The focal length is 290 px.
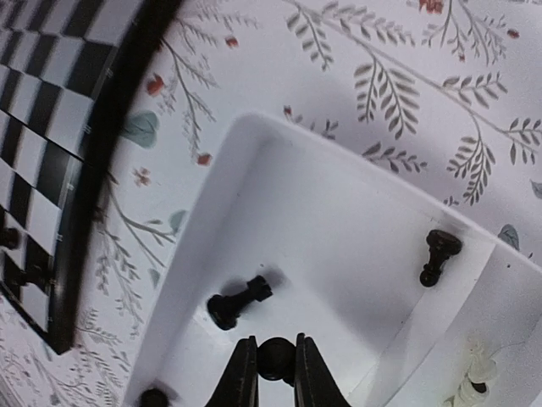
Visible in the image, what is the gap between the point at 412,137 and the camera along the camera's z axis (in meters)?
0.12

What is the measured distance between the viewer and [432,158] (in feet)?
0.37

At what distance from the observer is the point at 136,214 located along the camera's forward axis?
142mm

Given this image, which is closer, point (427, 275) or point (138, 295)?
point (427, 275)

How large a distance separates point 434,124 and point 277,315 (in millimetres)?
113

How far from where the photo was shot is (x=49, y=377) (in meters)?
0.17

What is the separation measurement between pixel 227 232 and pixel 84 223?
3.41 inches

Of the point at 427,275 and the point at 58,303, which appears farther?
the point at 58,303

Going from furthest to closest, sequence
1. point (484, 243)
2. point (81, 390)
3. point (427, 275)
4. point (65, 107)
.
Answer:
1. point (81, 390)
2. point (65, 107)
3. point (427, 275)
4. point (484, 243)

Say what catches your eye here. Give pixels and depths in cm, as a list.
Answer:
- black rook (240,301): 12.1 cm
- white tray (212,212): 11.7 cm

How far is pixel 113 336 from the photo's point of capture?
5.93 inches

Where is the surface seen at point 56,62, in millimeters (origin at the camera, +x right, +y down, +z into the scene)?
(-138, -89, 134)

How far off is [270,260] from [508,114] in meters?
0.14

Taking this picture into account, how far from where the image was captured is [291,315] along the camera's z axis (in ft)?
0.41

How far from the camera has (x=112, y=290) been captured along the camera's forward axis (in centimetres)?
14.8

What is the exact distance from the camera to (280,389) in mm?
129

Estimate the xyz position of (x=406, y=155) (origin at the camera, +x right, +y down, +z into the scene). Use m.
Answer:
(0.059, -0.020, 0.116)

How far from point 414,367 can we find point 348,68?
5.07 inches
